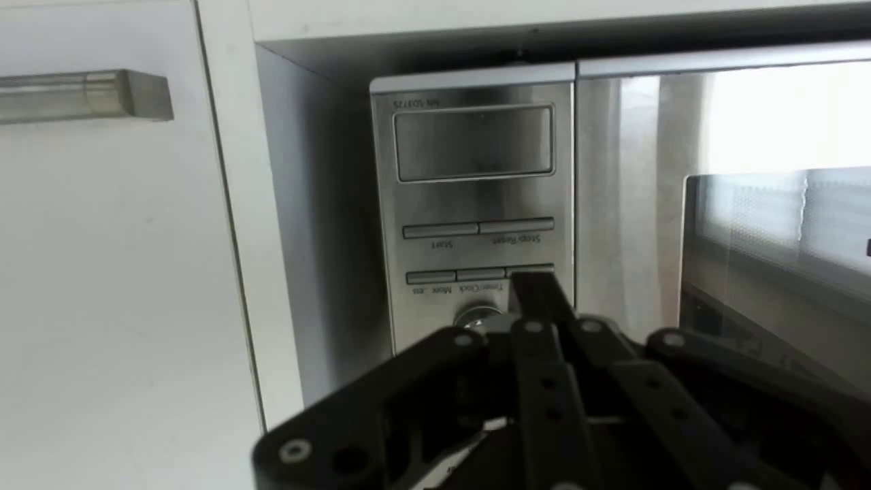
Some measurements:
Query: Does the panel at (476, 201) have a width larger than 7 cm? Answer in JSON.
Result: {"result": true}
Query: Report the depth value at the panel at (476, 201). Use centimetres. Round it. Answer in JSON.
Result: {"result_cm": 22}
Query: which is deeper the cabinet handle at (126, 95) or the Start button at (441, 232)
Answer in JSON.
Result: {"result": "Start button"}
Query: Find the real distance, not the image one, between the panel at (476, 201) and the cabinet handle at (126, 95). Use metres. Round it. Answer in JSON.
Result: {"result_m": 0.14}
